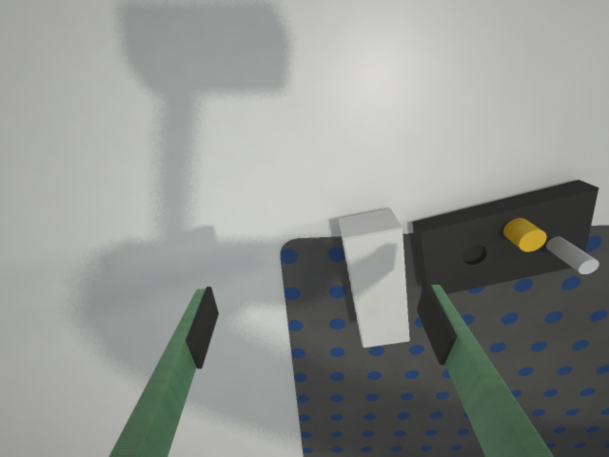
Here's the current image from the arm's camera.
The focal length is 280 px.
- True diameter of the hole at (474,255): 1.2 centimetres
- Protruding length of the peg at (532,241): 1.2 centimetres
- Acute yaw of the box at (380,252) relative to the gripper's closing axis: 79 deg
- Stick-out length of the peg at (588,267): 2.0 centimetres
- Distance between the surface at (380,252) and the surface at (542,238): 7.3 centimetres
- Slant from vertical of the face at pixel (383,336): 90 deg
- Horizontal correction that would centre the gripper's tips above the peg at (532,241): 9.9 centimetres
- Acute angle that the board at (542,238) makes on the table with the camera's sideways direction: 17 deg
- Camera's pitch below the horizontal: 61 deg
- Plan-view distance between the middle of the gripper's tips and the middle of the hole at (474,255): 8.4 centimetres
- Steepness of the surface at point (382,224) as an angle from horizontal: 90 deg
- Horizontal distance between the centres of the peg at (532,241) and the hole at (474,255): 2.2 centimetres
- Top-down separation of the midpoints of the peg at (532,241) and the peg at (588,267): 2.4 centimetres
